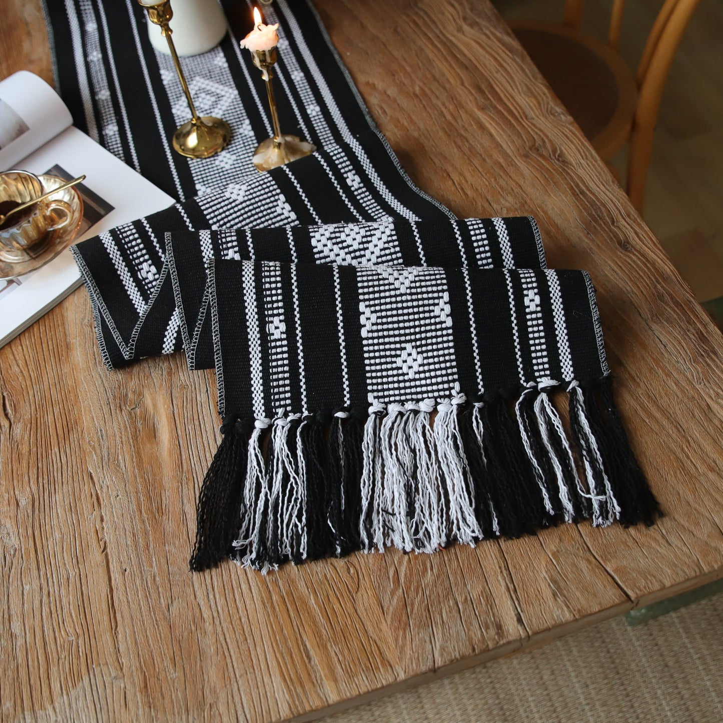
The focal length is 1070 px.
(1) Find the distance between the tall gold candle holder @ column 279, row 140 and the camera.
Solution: ~0.958 meters
